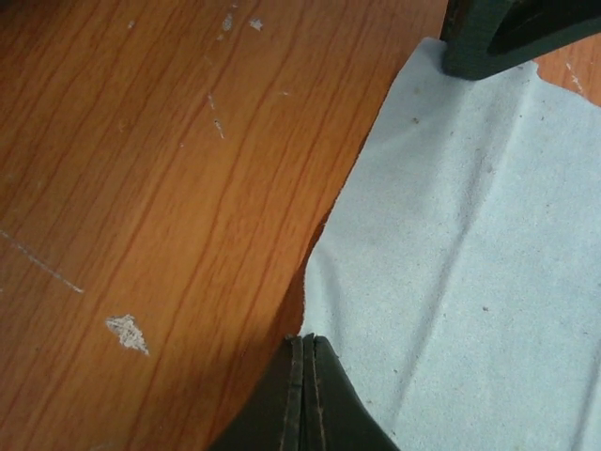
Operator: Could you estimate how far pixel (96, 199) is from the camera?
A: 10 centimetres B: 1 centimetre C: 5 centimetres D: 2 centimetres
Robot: A
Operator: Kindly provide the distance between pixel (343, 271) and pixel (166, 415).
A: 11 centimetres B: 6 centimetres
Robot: B
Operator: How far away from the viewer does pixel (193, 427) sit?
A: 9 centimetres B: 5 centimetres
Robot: A
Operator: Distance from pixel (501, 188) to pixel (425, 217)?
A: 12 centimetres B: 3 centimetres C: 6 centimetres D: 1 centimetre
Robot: B
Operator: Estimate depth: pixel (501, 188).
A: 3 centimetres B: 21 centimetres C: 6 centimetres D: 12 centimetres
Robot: D
